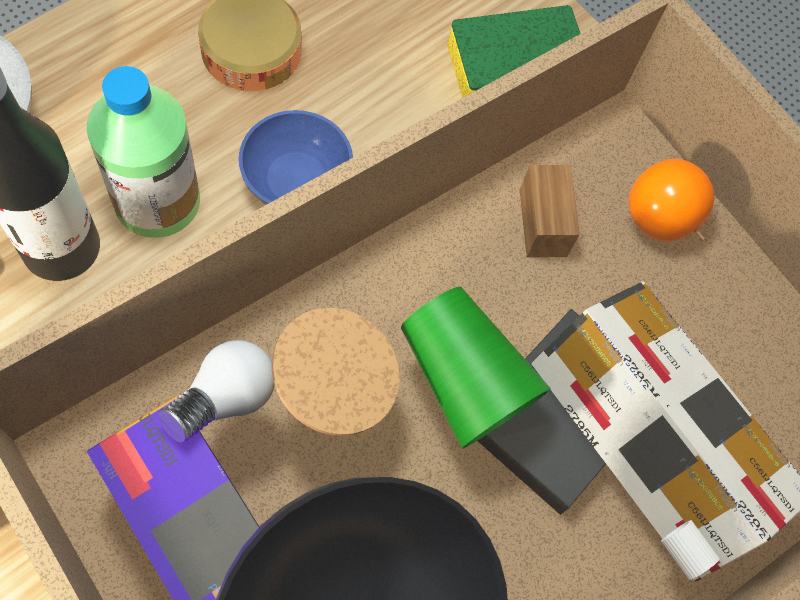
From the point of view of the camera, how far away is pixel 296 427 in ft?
2.46

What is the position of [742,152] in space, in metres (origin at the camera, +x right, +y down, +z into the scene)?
(0.269, -0.116, 0.799)

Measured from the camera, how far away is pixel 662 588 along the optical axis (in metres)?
0.73

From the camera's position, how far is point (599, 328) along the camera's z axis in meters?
0.69

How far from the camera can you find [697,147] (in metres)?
0.84

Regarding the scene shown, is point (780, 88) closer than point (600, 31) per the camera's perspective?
No

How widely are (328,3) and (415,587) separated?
522 millimetres

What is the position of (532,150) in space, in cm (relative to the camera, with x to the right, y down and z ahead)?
(11.2, -12.6, 85.9)

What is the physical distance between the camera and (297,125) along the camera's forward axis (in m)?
0.83

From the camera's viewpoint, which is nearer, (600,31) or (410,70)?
(600,31)

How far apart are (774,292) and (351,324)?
365 millimetres

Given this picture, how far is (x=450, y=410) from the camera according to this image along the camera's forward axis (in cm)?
68.5

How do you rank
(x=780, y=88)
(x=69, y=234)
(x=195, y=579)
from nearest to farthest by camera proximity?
1. (x=195, y=579)
2. (x=69, y=234)
3. (x=780, y=88)

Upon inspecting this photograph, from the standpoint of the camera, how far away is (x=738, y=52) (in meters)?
2.07

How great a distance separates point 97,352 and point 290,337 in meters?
0.14

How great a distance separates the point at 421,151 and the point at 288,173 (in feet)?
0.46

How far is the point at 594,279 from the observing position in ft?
2.68
